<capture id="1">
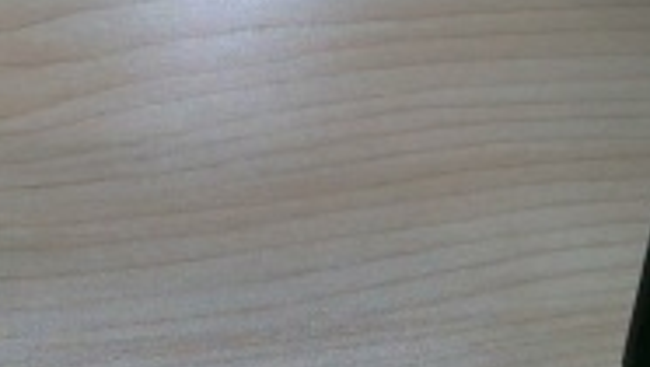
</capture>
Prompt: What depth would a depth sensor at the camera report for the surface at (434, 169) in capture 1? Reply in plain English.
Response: The surface at (434, 169) in capture 1 appears at a camera distance of 16.3 centimetres.

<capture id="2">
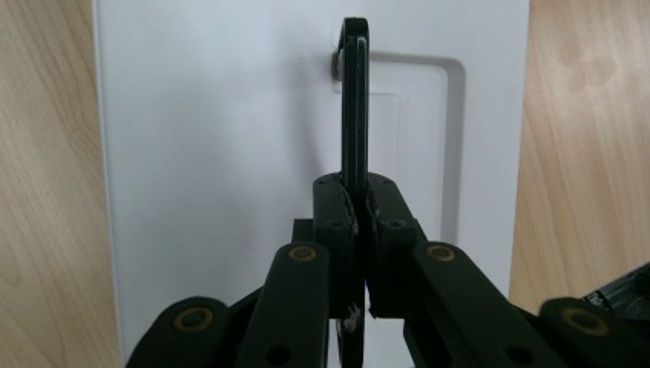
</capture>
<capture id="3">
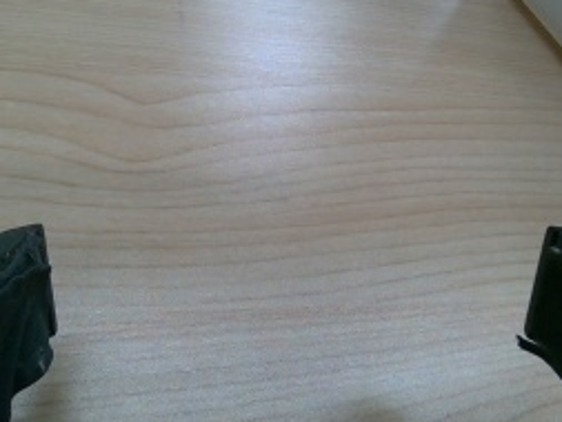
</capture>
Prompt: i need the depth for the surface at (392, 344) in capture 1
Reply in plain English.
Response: The surface at (392, 344) in capture 1 has a depth from the camera of 13.4 centimetres.

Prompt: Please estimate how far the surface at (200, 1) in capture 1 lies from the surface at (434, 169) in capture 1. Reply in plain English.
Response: A straight line from the surface at (200, 1) in capture 1 to the surface at (434, 169) in capture 1 would be 6.5 centimetres long.

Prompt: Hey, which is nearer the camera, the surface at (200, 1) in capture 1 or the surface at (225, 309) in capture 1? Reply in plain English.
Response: In the comparison between the surface at (200, 1) in capture 1 and the surface at (225, 309) in capture 1, the closer to the camera is the surface at (225, 309) in capture 1.

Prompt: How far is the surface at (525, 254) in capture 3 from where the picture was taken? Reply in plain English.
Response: The depth of the surface at (525, 254) in capture 3 is 15.7 centimetres.

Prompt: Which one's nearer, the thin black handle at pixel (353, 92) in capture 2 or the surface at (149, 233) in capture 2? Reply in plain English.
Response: Between the thin black handle at pixel (353, 92) in capture 2 and the surface at (149, 233) in capture 2, the one that comes first in depth is the thin black handle at pixel (353, 92) in capture 2.

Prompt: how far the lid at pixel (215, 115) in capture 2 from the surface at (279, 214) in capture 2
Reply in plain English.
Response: The 3D distance between the lid at pixel (215, 115) in capture 2 and the surface at (279, 214) in capture 2 comes to 5.6 centimetres.

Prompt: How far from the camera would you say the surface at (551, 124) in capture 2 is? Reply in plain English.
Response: The surface at (551, 124) in capture 2 lies at roughly 20.2 centimetres from the camera.

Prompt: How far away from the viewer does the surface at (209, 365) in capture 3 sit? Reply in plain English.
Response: The estimated depth of the surface at (209, 365) in capture 3 from the camera is 11.0 centimetres.

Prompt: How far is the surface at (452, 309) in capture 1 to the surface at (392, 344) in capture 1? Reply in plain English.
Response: The direct distance between the surface at (452, 309) in capture 1 and the surface at (392, 344) in capture 1 works out to 1.5 centimetres.

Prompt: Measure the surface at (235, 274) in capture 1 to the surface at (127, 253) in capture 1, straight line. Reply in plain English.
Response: Measured point to point, the surface at (235, 274) in capture 1 and the surface at (127, 253) in capture 1 are 1.9 centimetres apart.

